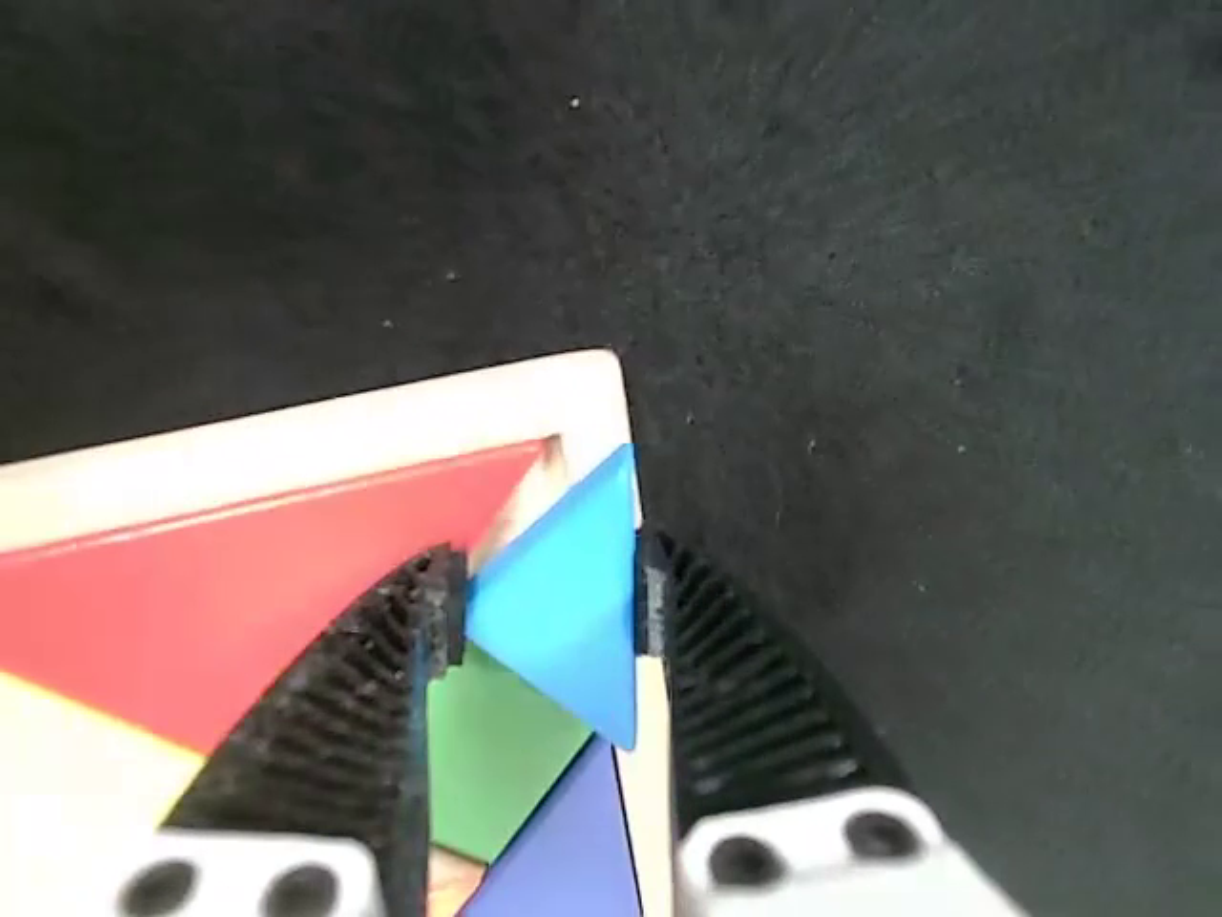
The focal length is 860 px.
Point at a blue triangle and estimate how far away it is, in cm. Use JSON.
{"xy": [566, 597], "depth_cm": 12.7}
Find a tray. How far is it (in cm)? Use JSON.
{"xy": [287, 436], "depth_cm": 12.8}
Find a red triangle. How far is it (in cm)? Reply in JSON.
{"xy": [230, 574], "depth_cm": 13.3}
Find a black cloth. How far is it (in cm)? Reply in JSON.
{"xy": [917, 230], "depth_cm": 14.6}
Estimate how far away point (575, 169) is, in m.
0.13
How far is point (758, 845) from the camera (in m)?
0.08
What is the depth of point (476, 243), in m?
0.13
